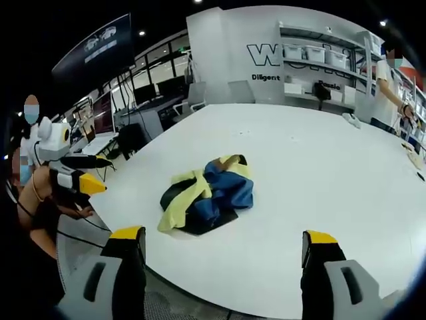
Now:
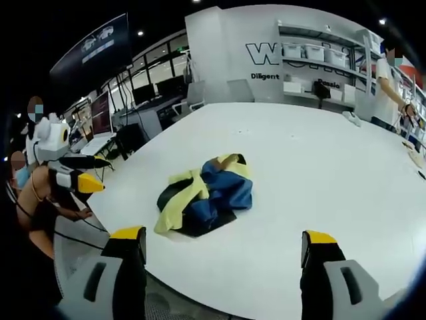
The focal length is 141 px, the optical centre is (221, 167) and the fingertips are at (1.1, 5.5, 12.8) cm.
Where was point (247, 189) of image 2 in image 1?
[249, 189]
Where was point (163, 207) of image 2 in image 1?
[166, 205]
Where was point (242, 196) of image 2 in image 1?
[244, 195]
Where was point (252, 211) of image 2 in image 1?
[253, 210]
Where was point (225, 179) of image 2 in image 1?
[227, 179]
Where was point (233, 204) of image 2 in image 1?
[234, 203]
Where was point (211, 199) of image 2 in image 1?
[213, 198]
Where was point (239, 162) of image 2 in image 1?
[241, 163]
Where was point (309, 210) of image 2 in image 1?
[309, 210]
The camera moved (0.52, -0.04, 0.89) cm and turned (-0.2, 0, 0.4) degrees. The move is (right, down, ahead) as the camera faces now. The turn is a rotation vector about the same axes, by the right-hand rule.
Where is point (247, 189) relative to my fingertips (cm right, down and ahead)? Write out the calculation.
Same point in image 1: (249, 189)
Lens distortion: small
Without the rotation = (249, 189) rotated by (0.2, 0, -0.4) degrees = (249, 188)
Disparity in x = 249 - 247 = 2 px, too small to triangulate
Depth ≈ 29.0 cm
Right of the camera ≈ 5.7 cm
Down from the camera ≈ 4.7 cm
From the fingertips = (right, down, depth) - fingertips = (5.7, 4.7, 29.0) - (1.1, 5.5, 12.8) = (4.6, -0.8, 16.2) cm
Between the fingers? no
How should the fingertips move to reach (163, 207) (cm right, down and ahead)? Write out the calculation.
Same point in image 1: (166, 205)
Lens distortion: small
Without the rotation = (166, 205) rotated by (0.2, 0, -0.4) degrees = (166, 205)
Disparity in x = 166 - 163 = 3 px, too small to triangulate
Depth ≈ 30.2 cm
Right of the camera ≈ -13.6 cm
Down from the camera ≈ 9.3 cm
From the fingertips = (right, down, depth) - fingertips = (-13.6, 9.3, 30.2) - (1.1, 5.5, 12.8) = (-14.7, 3.8, 17.4) cm
Between the fingers? no
